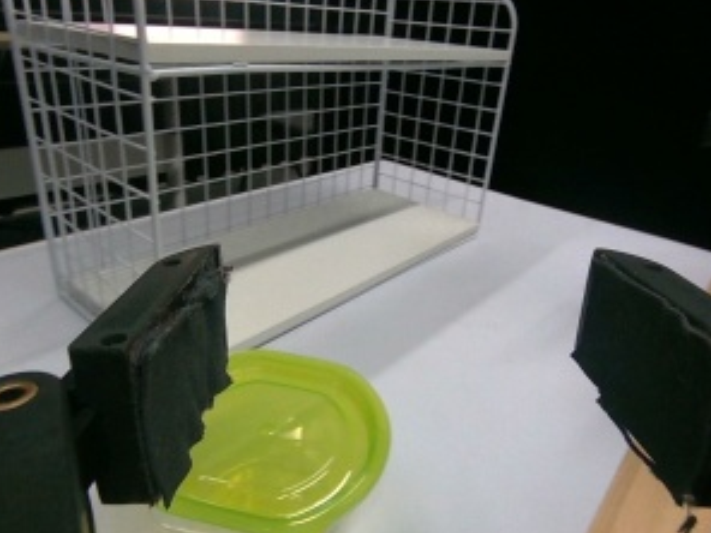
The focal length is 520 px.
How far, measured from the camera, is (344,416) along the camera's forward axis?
23.2 cm

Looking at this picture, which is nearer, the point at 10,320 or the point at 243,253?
the point at 10,320

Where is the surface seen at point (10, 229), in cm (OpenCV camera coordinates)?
(-131.8, -14.3, 198.0)

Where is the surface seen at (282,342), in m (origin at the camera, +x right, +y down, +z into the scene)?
(-0.053, 0.055, 0.380)

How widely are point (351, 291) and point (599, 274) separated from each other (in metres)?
0.350

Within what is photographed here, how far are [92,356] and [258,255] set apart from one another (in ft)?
1.368

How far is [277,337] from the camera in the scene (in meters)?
0.386

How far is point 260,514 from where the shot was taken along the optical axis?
0.182m

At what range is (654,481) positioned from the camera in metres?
0.294

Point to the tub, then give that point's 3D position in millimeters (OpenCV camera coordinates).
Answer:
(291, 450), at (-26, 74, 211)

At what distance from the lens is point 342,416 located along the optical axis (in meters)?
0.232

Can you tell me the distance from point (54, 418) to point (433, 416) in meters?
0.288

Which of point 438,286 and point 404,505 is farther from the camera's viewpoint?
point 438,286

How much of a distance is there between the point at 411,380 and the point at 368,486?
160 mm

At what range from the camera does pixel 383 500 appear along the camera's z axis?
0.266m

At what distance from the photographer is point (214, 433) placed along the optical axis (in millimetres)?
214

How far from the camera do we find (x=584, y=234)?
64.0 cm

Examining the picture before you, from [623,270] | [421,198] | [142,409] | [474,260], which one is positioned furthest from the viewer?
[421,198]
